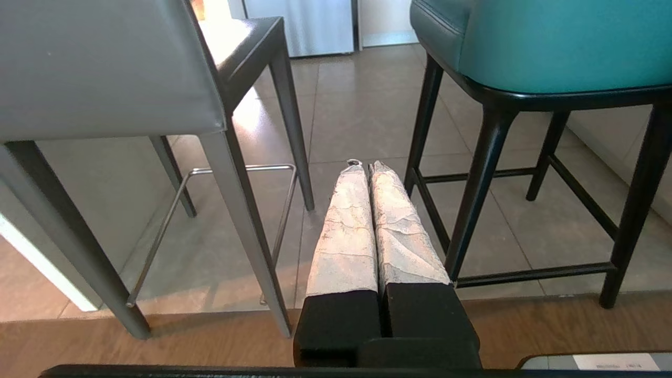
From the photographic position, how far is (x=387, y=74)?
1.88 meters

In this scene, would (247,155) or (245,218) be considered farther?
(247,155)

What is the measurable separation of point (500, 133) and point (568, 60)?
142 mm

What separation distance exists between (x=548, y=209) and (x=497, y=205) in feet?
0.48

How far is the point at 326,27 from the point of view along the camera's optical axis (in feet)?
6.75

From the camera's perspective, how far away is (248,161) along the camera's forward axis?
4.472 feet

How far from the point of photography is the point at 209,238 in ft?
3.44

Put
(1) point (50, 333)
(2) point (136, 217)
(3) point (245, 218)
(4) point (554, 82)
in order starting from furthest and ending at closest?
1. (2) point (136, 217)
2. (1) point (50, 333)
3. (3) point (245, 218)
4. (4) point (554, 82)

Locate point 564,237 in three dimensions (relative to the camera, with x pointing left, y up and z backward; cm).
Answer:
(-63.2, -12.4, -94.2)

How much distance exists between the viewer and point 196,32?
1.255ft

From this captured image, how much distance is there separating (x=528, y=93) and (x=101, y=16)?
511 mm

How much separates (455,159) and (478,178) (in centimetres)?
73.5

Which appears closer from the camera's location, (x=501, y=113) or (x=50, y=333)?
(x=501, y=113)

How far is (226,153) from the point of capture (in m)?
0.48

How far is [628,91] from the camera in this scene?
0.43 metres

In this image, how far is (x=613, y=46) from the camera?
1.233ft

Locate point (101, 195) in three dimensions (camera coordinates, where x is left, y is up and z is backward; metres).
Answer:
(0.647, -0.005, -0.908)

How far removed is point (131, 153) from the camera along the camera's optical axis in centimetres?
104.4

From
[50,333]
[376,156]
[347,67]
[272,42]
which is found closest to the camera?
[272,42]

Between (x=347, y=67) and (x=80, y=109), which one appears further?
(x=347, y=67)

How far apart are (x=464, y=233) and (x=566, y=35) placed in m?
0.36

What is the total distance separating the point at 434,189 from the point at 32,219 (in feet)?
3.52

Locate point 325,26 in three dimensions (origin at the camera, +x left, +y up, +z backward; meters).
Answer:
(0.084, 1.015, -2.054)
